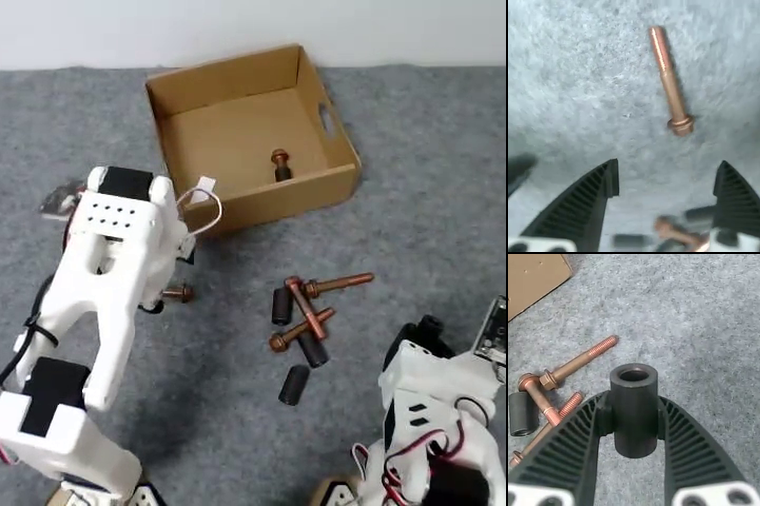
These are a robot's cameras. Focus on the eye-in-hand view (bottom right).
<question>How wide must the gripper open to fit around the black sleeve at column 634, row 425?</question>
<answer>0.8 inches.</answer>
<question>Actual length of the black sleeve at column 634, row 425, please.</question>
<answer>1.7 inches.</answer>
